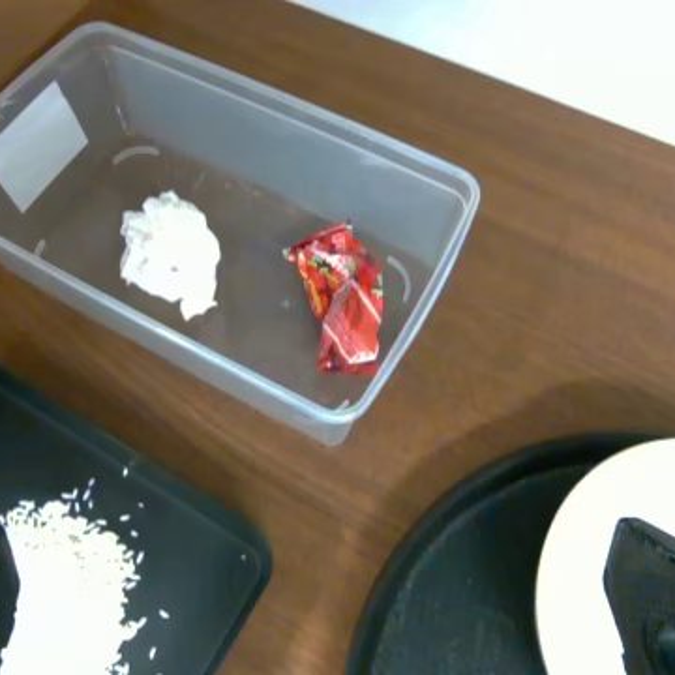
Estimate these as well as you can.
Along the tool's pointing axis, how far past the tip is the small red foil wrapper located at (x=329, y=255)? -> Approximately 0.344 meters.
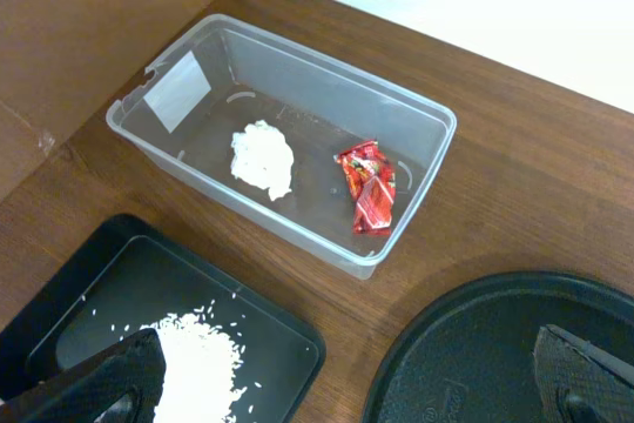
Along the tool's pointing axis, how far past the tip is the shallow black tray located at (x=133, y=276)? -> Approximately 0.259 meters.
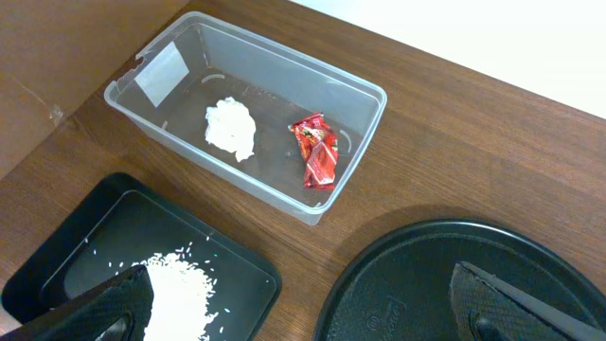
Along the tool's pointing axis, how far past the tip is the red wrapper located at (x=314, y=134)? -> Approximately 0.336 meters.
